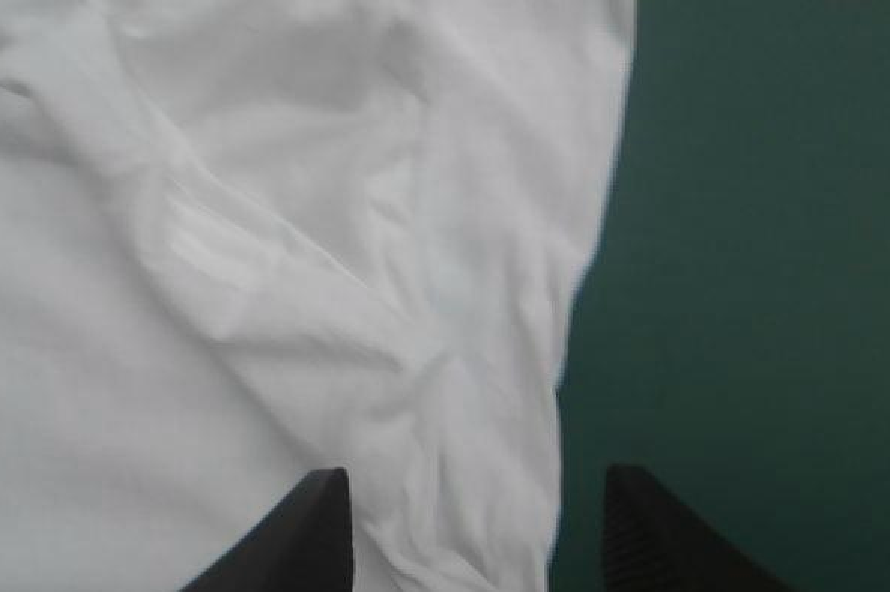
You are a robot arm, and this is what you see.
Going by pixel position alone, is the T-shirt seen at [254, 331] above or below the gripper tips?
In the image, the T-shirt seen at [254, 331] is above the gripper tips.
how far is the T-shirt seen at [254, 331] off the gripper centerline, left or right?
Close to 7.4 centimeters left.
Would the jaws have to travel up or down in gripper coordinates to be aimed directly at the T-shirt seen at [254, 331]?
Shift down.
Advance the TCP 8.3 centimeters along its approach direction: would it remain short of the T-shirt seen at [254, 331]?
yes
